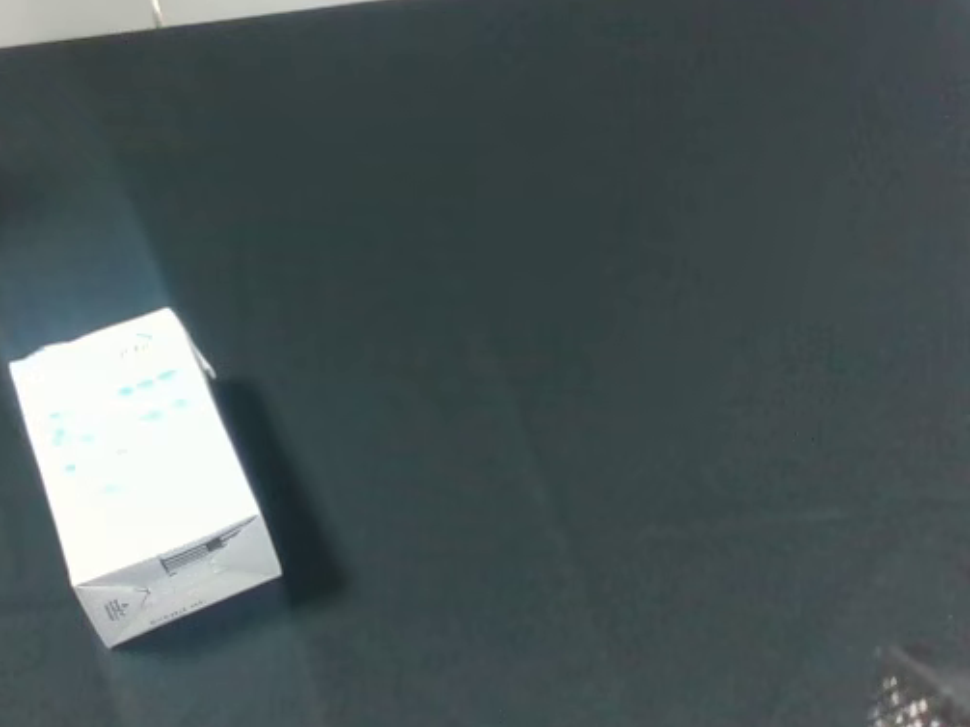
the carton located at (141,477) max extent:
10.7 cm
object width the carton located at (141,477):
6.2 cm
